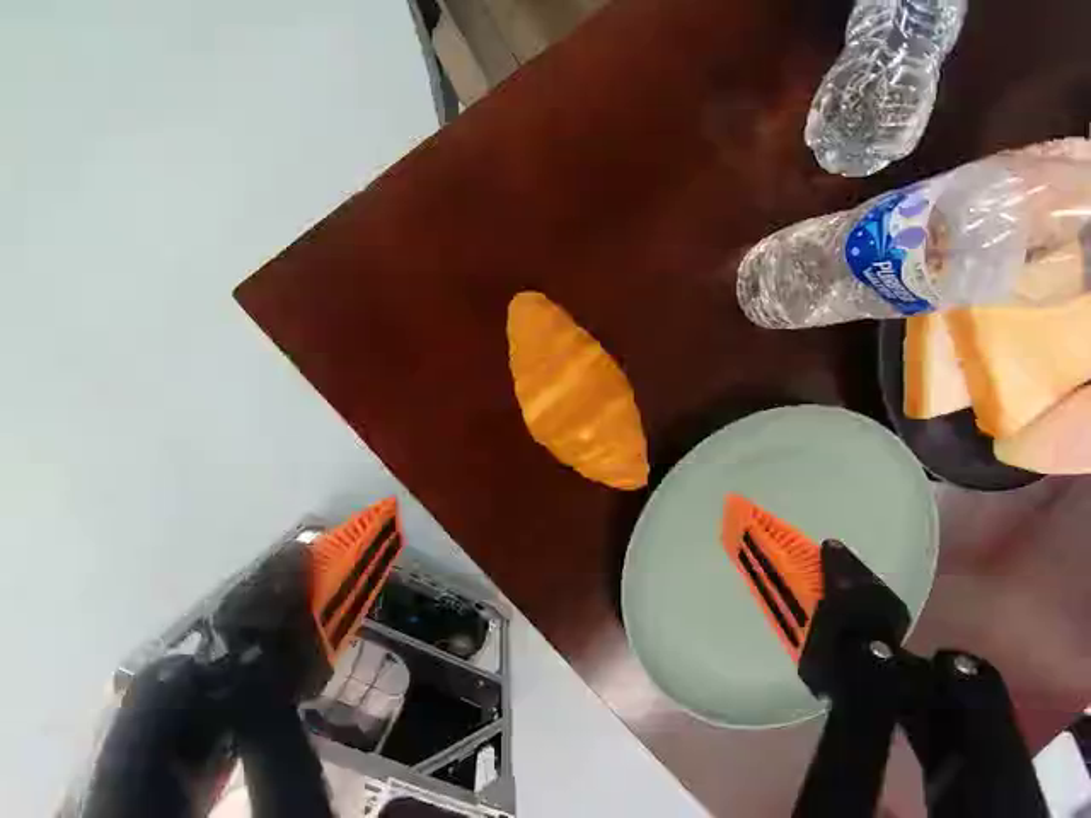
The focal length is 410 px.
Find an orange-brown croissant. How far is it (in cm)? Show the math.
Pixel: (577, 392)
Edge pixels: (541, 294), (605, 485)
Span in pixels = sqrt((605 - 541)**2 + (485 - 294)**2) = 201 px
Real span ~ 12.6 cm
Depth = focal length * real span / span in pixels = 410 * 12.6 / 201 = 25.7 cm
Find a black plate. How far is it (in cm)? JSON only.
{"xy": [953, 449], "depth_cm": 32.2}
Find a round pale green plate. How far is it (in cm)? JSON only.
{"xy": [853, 493], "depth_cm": 31.5}
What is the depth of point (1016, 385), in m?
0.282
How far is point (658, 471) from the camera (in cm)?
30.0
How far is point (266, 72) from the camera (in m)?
0.848
